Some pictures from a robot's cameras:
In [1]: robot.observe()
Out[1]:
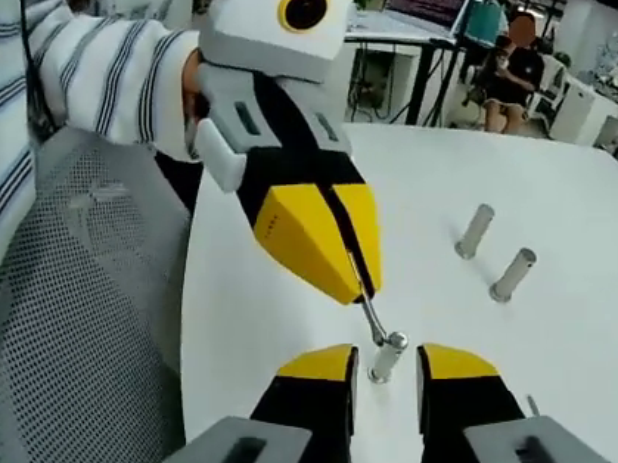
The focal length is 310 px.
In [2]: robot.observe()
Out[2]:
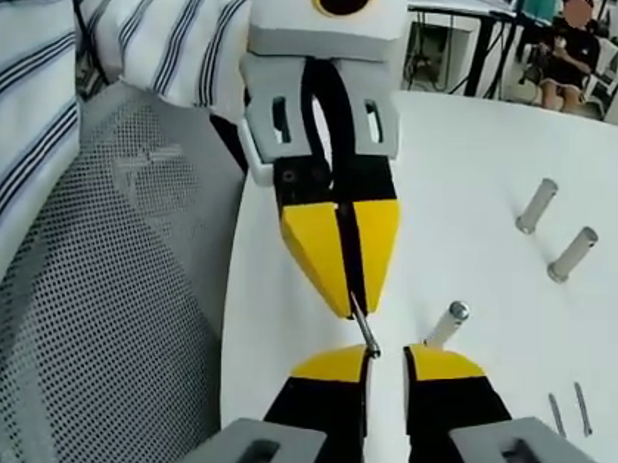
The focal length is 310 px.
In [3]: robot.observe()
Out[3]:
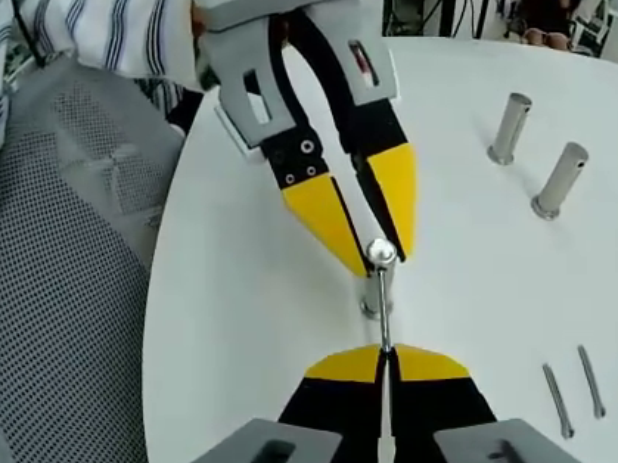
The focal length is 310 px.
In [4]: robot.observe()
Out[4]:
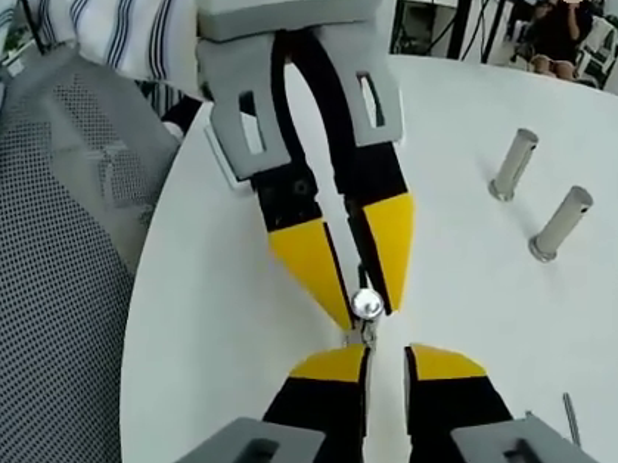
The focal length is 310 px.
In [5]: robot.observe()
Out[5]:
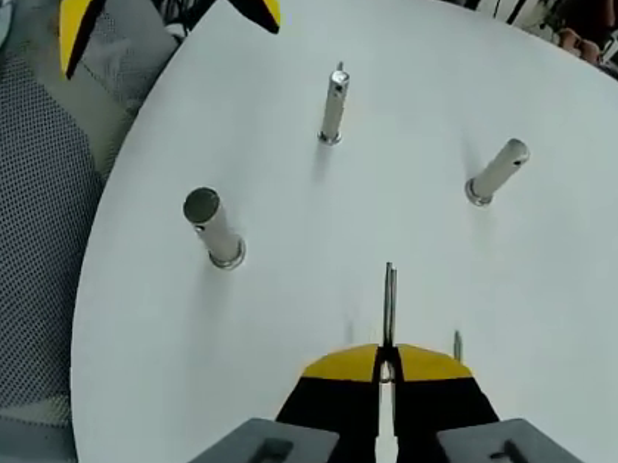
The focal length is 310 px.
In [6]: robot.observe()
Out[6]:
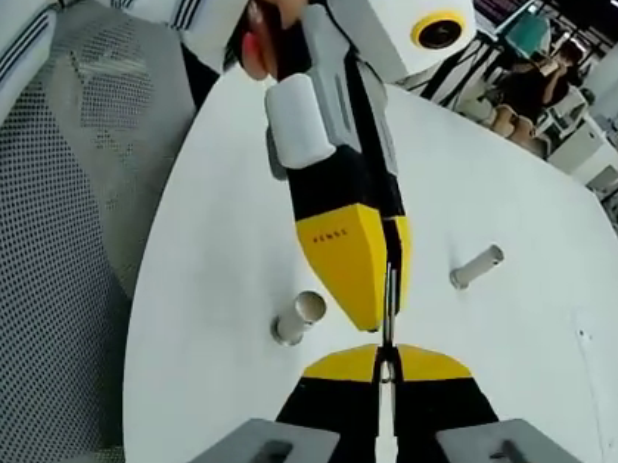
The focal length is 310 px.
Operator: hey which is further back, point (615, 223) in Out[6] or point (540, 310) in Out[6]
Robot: point (615, 223) in Out[6]
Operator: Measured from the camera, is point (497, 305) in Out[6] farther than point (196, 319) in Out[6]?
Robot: Yep.
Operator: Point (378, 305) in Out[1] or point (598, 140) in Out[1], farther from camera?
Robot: point (598, 140) in Out[1]
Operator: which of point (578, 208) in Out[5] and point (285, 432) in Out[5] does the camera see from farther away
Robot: point (578, 208) in Out[5]
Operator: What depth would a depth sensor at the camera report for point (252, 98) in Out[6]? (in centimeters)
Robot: 37.0
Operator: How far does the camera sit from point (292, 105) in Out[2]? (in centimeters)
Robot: 13.3
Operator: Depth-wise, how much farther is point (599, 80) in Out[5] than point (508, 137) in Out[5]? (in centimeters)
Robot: 10.5
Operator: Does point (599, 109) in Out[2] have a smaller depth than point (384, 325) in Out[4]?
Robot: Nope.
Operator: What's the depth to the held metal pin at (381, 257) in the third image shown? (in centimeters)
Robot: 12.6
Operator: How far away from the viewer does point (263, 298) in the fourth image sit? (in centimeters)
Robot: 19.3
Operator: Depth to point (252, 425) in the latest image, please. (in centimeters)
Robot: 6.3
